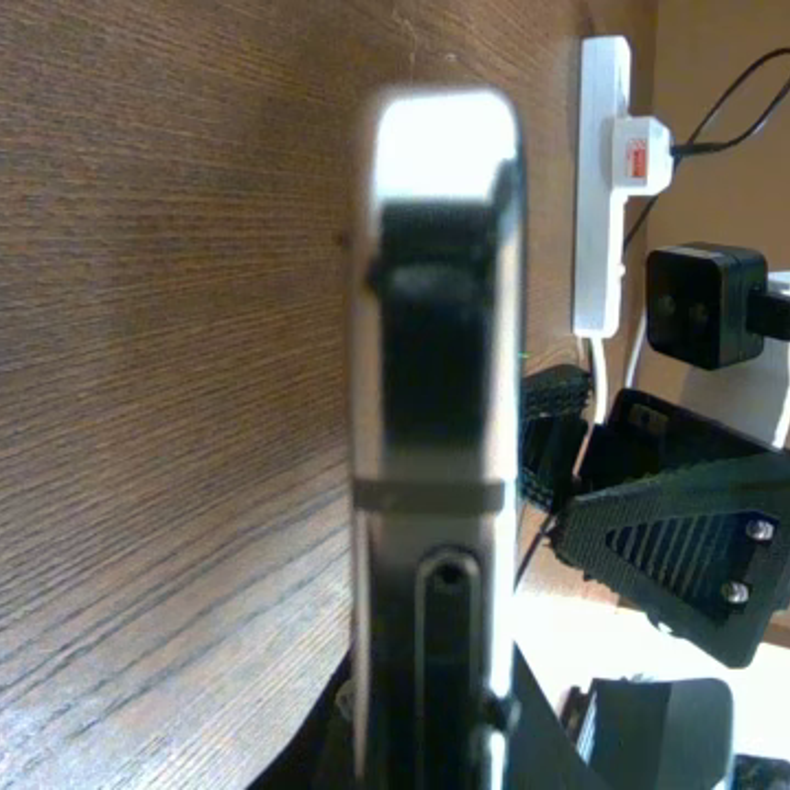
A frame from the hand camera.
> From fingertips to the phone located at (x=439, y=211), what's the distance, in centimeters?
About 6.3 centimeters.
